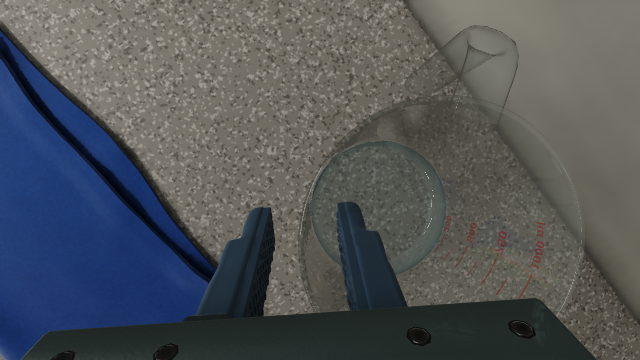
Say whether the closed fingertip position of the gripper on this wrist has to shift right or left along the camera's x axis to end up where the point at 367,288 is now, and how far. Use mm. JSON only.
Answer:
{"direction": "right", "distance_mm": 21}

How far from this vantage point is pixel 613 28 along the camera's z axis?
15.5 cm

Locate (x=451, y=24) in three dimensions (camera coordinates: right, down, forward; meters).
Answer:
(0.098, -0.116, 0.246)

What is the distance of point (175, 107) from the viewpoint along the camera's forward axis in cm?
26.4

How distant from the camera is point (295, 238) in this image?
0.28m

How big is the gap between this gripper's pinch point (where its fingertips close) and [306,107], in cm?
13.6

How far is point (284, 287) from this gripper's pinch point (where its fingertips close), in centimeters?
13.5

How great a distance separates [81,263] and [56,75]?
147 millimetres

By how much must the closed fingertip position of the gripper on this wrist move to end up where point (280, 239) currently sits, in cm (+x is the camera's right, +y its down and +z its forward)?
(-2.6, 2.8, 11.2)

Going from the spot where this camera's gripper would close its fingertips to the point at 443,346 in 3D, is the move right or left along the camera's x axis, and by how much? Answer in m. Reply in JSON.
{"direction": "right", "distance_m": 0.031}

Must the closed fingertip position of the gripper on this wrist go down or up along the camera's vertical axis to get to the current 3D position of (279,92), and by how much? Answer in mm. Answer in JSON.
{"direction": "up", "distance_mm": 92}

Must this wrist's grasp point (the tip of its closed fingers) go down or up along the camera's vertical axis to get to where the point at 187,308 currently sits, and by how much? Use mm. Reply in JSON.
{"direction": "down", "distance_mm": 81}

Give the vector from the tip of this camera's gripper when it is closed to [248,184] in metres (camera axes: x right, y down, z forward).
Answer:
(-0.051, -0.017, 0.108)

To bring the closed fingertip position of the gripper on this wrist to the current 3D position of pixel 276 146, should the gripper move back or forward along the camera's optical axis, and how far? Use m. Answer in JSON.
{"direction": "forward", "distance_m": 0.109}

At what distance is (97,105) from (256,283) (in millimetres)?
235

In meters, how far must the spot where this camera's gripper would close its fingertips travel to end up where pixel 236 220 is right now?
0.13

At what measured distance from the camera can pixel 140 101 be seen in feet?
0.86

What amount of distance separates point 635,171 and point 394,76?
169 mm

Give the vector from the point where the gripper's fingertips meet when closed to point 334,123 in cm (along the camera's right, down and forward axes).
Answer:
(1.9, -6.8, 11.1)

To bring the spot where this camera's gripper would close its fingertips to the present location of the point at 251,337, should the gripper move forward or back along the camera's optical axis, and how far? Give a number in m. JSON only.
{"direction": "back", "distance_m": 0.094}
